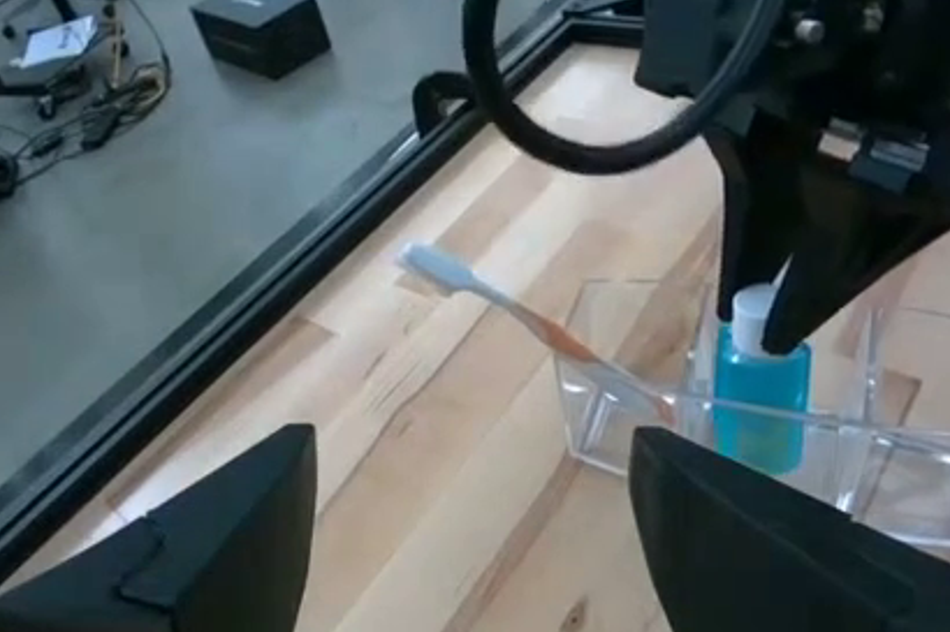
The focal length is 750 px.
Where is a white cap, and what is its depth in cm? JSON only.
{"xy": [756, 297], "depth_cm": 29.0}
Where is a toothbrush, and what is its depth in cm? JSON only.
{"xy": [427, 260], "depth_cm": 29.4}
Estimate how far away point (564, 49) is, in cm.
69.7
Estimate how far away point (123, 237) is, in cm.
234.8
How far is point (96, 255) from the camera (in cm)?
230.7
